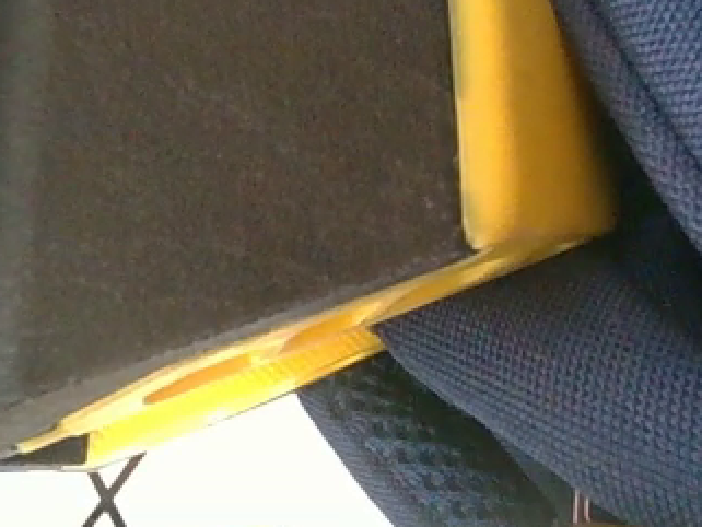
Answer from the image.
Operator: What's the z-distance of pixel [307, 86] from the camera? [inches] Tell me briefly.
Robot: Maybe 2.4 in.
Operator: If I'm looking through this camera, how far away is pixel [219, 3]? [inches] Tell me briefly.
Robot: Close to 2.4 in.
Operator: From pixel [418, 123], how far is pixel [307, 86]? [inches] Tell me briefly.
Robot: About 0.3 in apart.
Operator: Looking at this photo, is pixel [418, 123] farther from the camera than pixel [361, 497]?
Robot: No
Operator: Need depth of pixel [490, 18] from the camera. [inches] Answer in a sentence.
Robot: I'd say 2.7 in.
